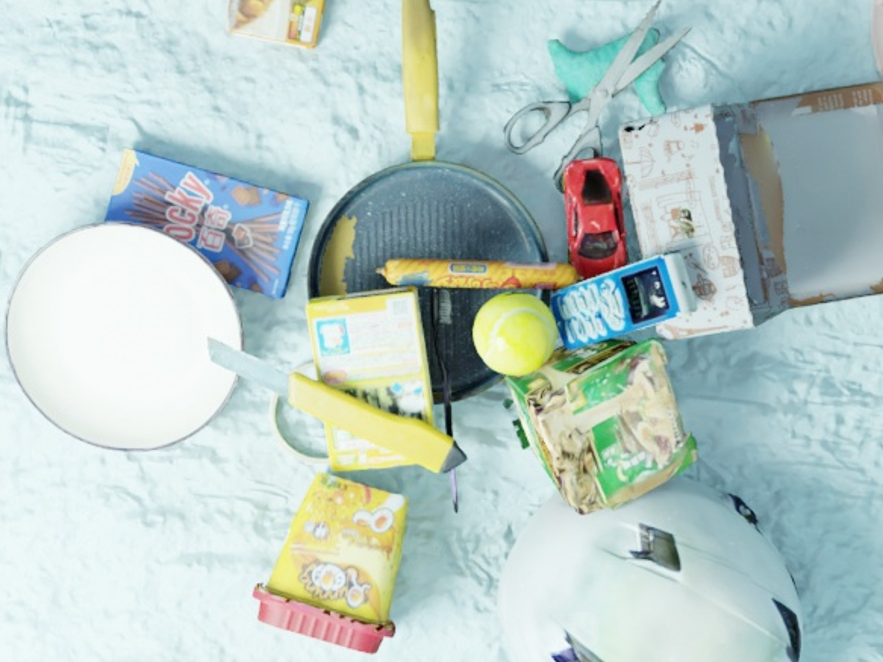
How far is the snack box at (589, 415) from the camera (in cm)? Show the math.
Edges: (561, 350), (614, 508)
Physical size across the line of sight ≈ 13.2 cm
Size in pixels = sqrt((614 - 561)^2 + (508 - 350)^2) = 167 px
Focal length ≈ 1390 px
Distance = focal length * physical size / size in pixels = 1390 * 13.2 / 167 = 109.9 cm
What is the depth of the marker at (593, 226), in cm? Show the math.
Edges: (587, 160), (600, 274)
Physical size across the line of sight ≈ 9.5 cm
Size in pixels = sqrt((600 - 587)^2 + (274 - 160)^2) = 115 px
Distance = focal length * physical size / size in pixels = 1390 * 9.5 / 115 = 114.8 cm
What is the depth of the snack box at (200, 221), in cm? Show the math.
Edges: (111, 196), (295, 251)
Physical size across the line of sight ≈ 15.7 cm
Size in pixels = sqrt((295 - 111)^2 + (251 - 196)^2) = 192 px
Distance = focal length * physical size / size in pixels = 1390 * 15.7 / 192 = 113.7 cm
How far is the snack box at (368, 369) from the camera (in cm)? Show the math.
Edges: (360, 293), (387, 468)
Physical size across the line of sight ≈ 14.0 cm
Size in pixels = sqrt((387 - 360)^2 + (468 - 293)^2) = 177 px
Distance = focal length * physical size / size in pixels = 1390 * 14.0 / 177 = 109.9 cm
